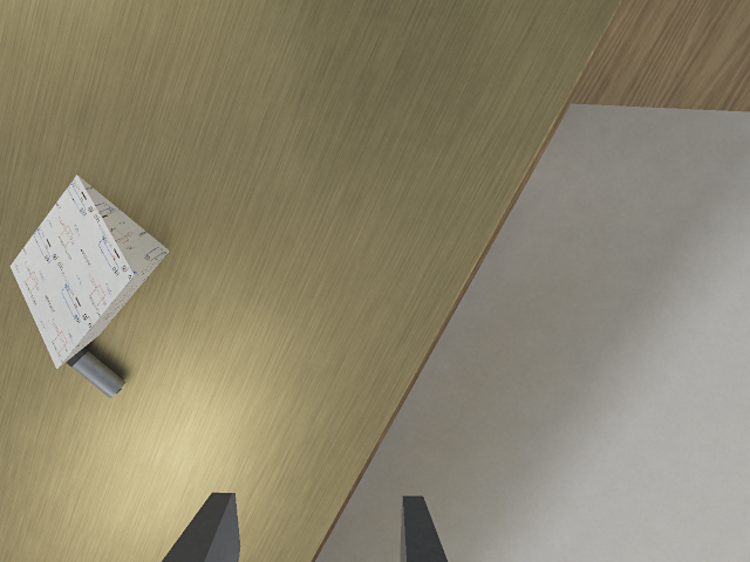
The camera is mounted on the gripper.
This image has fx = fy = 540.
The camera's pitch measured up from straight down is 19°.
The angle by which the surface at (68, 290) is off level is 35°.
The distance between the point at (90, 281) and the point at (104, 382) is 0.11 m.
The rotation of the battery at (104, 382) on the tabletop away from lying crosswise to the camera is 46°.
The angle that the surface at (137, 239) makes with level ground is 90°.
